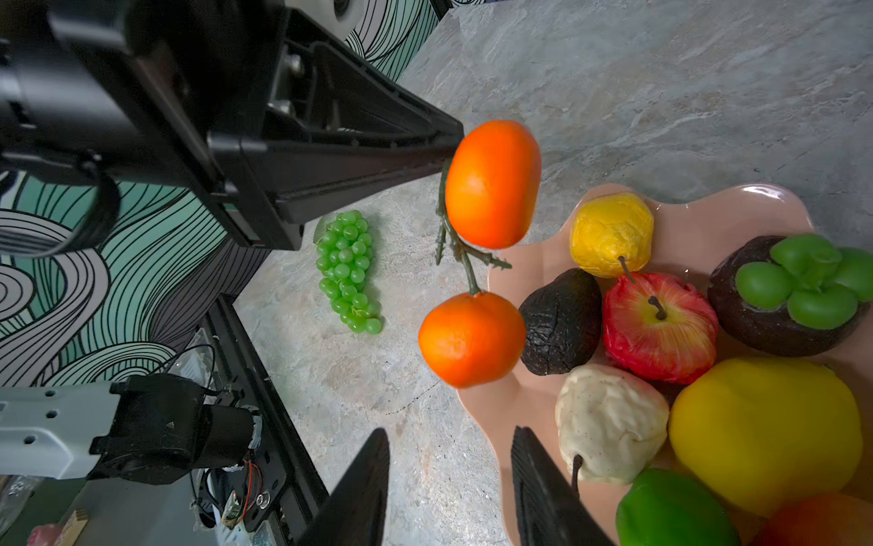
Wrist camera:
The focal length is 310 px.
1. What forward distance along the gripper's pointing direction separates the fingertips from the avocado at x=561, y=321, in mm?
107 millimeters
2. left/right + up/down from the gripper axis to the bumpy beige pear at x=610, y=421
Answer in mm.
91 millimeters to the right, 59 millimeters down
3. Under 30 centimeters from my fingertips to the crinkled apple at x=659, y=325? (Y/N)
Y
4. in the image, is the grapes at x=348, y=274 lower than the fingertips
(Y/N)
N
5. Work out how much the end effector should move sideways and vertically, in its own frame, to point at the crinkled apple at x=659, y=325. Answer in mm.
127 millimeters to the right, 23 millimeters down
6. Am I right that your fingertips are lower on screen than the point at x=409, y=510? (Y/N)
N
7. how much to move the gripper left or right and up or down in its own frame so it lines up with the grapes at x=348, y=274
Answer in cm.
12.4 centimeters to the left, 9.6 centimeters down
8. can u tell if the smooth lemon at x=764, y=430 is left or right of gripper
Right
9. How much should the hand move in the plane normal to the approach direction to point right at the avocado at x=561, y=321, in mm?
77 millimeters to the right, 35 millimeters down
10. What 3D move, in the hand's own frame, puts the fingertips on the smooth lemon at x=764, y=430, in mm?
150 millimeters to the right, 42 millimeters down, 34 millimeters forward
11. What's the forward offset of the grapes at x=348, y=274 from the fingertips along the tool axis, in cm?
28.9 centimeters
